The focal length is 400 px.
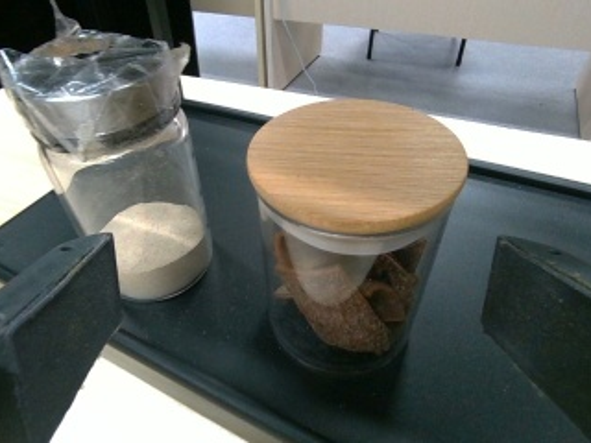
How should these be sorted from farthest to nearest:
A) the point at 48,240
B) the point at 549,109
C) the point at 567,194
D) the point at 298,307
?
the point at 549,109
the point at 567,194
the point at 48,240
the point at 298,307

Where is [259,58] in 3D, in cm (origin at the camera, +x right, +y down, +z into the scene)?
(-14.7, -65.7, 160.6)

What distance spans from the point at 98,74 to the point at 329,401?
14.5 centimetres

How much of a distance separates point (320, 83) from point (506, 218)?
172.3 centimetres

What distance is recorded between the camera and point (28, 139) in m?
0.323

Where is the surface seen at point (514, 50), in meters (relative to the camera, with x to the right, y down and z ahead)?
(1.090, -0.856, 2.095)

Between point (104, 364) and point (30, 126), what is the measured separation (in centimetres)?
10.9

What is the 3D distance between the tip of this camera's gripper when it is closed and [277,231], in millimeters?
14

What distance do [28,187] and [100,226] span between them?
6.64 inches

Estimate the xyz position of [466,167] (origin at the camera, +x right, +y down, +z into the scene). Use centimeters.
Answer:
(5.0, -1.6, 12.2)

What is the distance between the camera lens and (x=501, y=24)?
1.286 metres

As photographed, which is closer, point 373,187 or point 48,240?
point 373,187

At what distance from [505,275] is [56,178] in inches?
5.79

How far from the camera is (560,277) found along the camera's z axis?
0.075 metres

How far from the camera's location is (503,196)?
0.246 m

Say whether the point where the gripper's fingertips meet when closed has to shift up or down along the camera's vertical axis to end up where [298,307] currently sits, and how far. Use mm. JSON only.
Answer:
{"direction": "down", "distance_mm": 25}

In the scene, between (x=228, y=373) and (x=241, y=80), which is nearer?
(x=228, y=373)

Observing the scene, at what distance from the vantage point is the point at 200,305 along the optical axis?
19.1 centimetres

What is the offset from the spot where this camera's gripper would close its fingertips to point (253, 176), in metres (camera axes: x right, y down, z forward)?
(-0.012, -0.020, 0.009)

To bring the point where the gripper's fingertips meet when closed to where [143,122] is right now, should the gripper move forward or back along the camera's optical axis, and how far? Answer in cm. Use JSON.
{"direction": "forward", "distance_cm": 2.0}

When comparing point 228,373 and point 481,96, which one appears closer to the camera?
point 228,373

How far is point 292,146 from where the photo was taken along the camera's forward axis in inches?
5.16

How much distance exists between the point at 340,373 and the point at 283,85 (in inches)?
68.75

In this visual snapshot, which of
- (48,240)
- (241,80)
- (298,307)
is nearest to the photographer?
(298,307)

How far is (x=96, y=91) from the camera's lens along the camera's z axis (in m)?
0.119

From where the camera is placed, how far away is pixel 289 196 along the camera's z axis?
11.4 cm

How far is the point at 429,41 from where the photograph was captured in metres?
2.206
